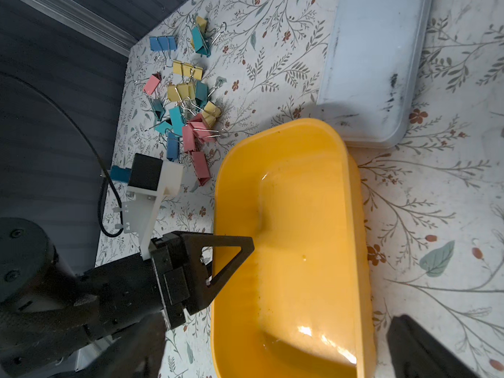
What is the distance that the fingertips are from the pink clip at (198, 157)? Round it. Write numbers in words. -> Thirty-seven centimetres.
